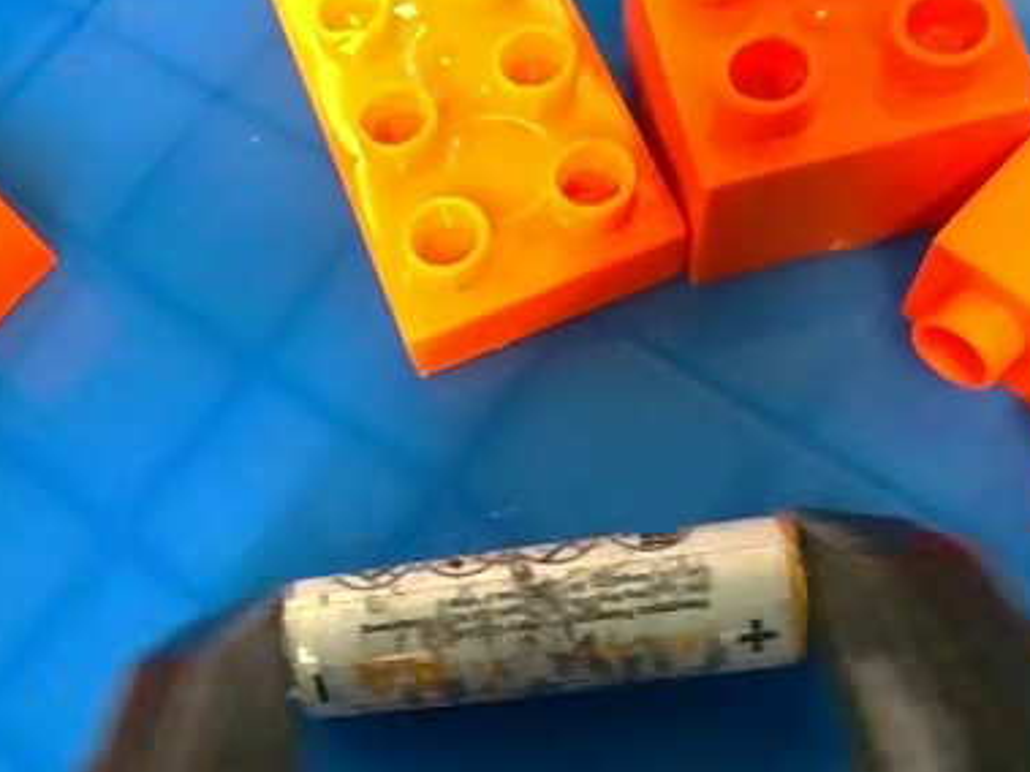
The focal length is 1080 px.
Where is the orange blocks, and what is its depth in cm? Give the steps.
Pixel: (466, 115)
Opposite edges: (328, 143), (591, 40)
Span in the image = sqrt((591 - 328)^2 + (143 - 40)^2) = 282 px
Real span ≈ 2.9 cm
Depth = focal length * real span / span in the image = 1080 * 2.9 / 282 = 11.1 cm
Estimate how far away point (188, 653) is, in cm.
8.4
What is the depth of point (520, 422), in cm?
11.3
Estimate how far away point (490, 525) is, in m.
0.11
